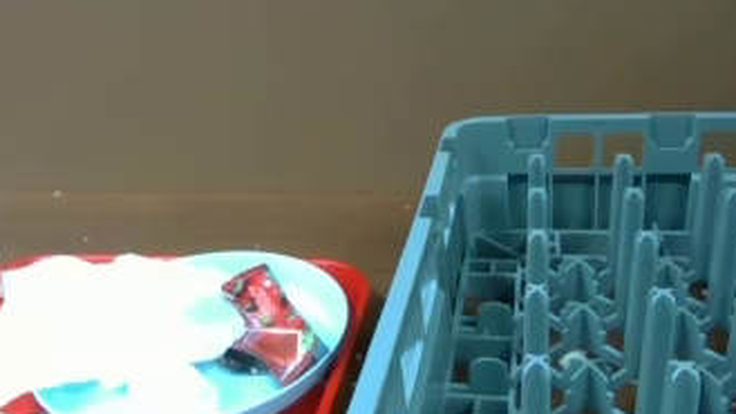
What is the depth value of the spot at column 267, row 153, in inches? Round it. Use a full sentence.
From the lens, the spot at column 267, row 153 is about 26 in away.

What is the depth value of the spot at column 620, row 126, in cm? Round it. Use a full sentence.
From the viewpoint of this photo, the spot at column 620, row 126 is 48 cm away.

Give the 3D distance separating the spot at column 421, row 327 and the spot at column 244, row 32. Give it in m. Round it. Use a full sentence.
The spot at column 421, row 327 and the spot at column 244, row 32 are 0.39 m apart.

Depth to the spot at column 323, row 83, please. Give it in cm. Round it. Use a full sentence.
In this image, the depth of the spot at column 323, row 83 is roughly 63 cm.

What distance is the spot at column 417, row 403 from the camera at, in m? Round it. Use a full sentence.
From where the picture was taken, the spot at column 417, row 403 is about 0.30 m away.

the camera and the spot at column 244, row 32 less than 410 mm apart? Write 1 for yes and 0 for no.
0

